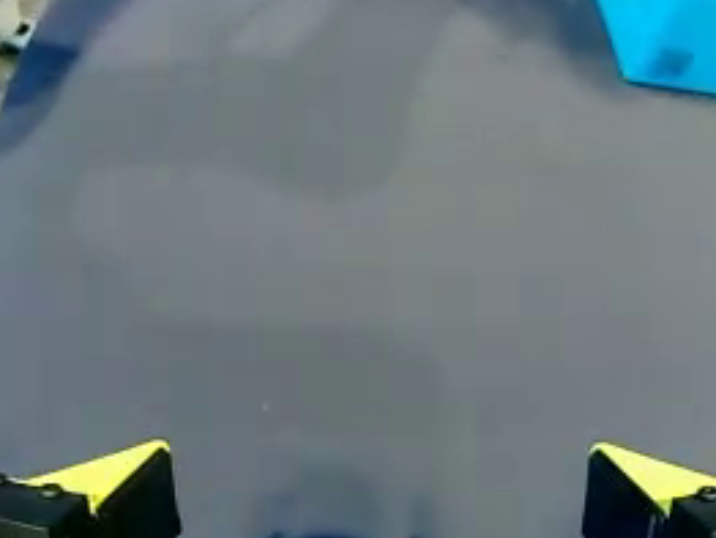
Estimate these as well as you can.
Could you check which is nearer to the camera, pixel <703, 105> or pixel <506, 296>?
Pixel <506, 296>.
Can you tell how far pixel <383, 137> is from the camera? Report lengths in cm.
About 48.6 cm.
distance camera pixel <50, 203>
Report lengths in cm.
About 45.4 cm.
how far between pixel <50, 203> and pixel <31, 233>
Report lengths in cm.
About 3.2 cm.
